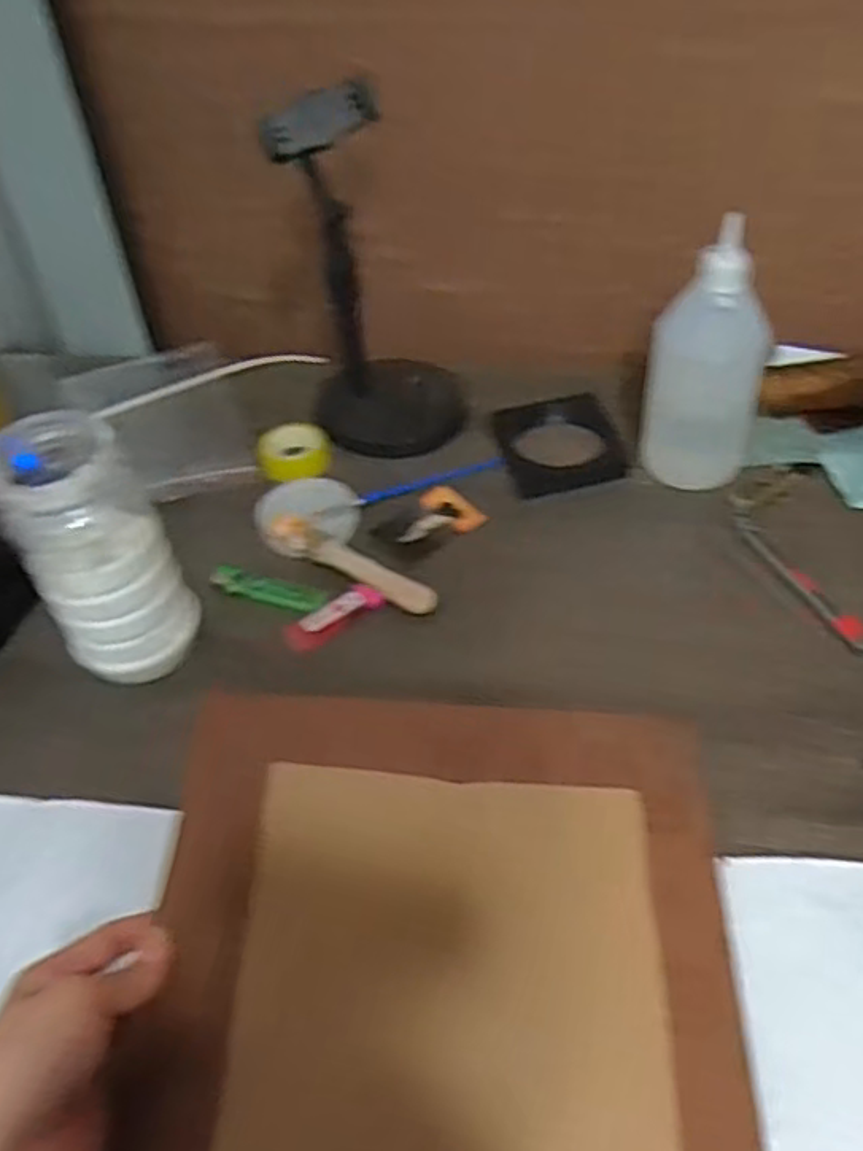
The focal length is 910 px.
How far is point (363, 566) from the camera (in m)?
0.63
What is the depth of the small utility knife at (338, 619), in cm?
62.1
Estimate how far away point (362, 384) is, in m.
0.62
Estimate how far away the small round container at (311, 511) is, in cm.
67.8
